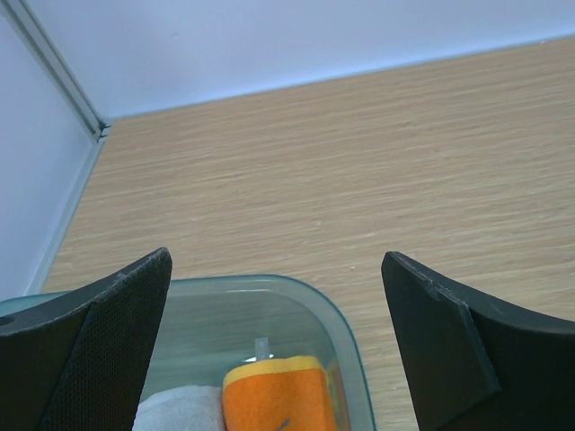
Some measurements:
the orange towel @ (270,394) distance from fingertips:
13.6 centimeters
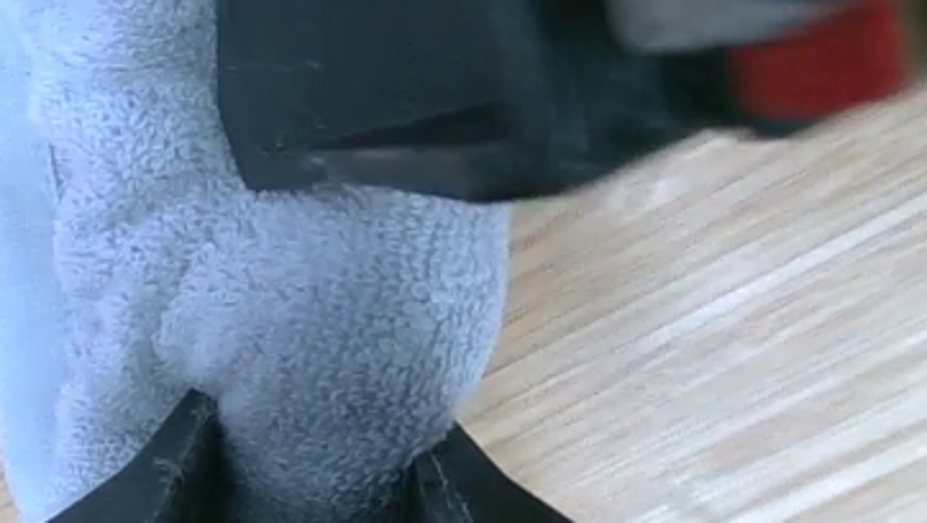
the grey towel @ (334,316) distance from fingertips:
4.4 centimeters
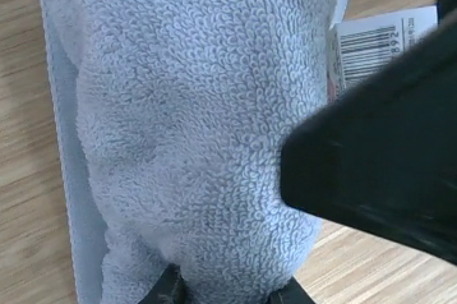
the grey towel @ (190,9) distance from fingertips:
7.6 centimeters
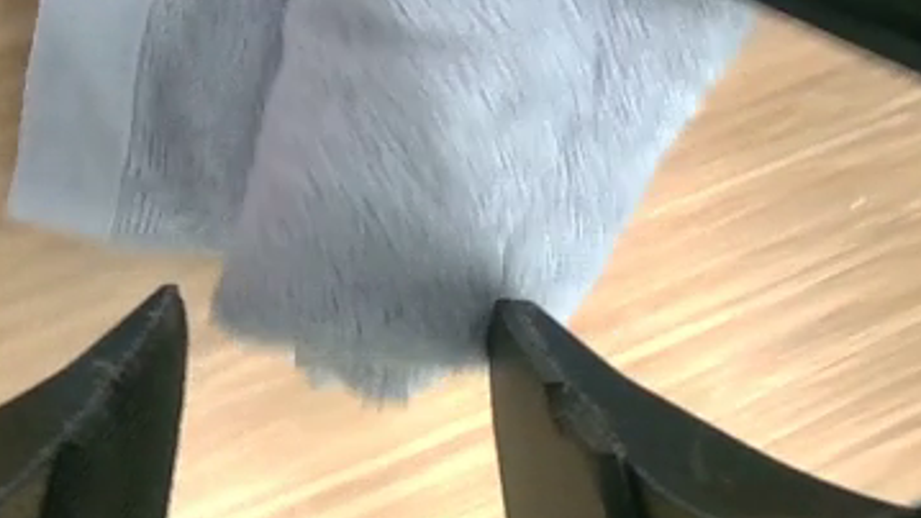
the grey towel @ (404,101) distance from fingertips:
3.4 centimeters
